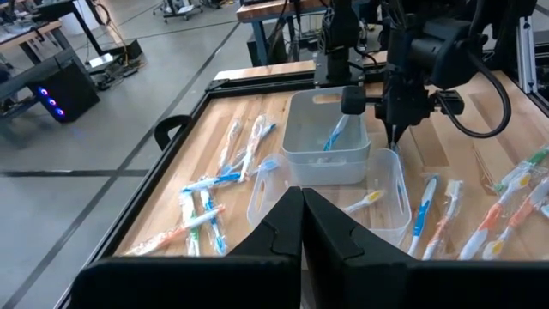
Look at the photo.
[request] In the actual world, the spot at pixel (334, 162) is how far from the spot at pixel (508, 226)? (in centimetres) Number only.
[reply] 24.6
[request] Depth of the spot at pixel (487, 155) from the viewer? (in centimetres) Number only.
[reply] 47.4
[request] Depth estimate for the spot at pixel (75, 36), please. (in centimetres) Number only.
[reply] 480.8
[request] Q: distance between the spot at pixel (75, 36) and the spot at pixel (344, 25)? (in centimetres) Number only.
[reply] 585.1
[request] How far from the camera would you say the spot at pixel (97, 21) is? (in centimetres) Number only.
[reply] 493.4
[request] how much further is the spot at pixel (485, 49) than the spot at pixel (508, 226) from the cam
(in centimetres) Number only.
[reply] 33.8
